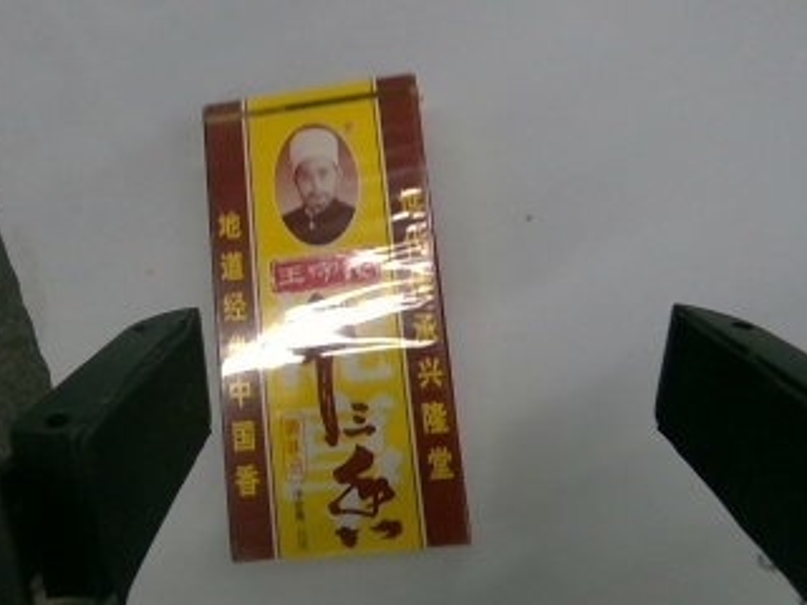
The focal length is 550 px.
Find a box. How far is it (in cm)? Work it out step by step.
Position in the image: (336, 389)
Edges: (305, 90), (351, 549)
Size in pixels = sqrt((351 - 305)^2 + (549 - 90)^2) = 461 px
True size: about 11.8 cm
Depth = focal length * true size / size in pixels = 550 * 11.8 / 461 = 14.1 cm
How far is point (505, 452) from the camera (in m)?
0.155
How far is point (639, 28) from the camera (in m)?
0.165
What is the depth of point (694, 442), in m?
0.090
